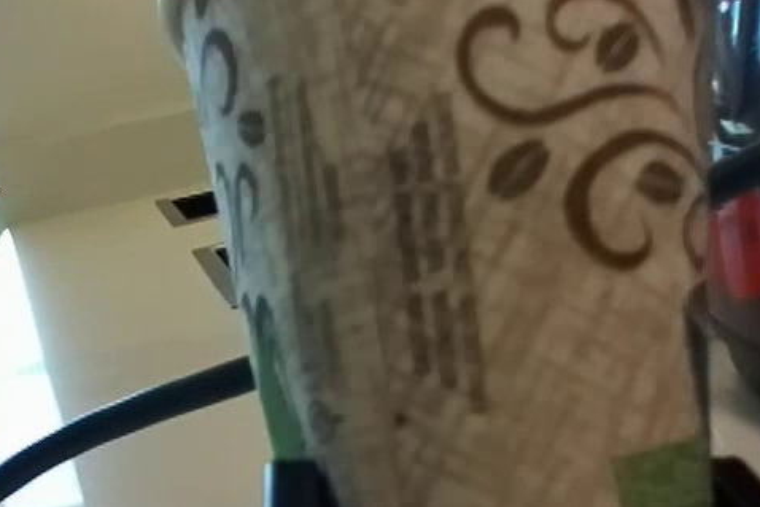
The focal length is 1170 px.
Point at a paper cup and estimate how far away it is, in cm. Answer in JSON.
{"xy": [433, 11], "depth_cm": 13.6}
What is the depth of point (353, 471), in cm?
15.0
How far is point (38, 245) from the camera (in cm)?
126.6
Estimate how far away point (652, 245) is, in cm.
14.2
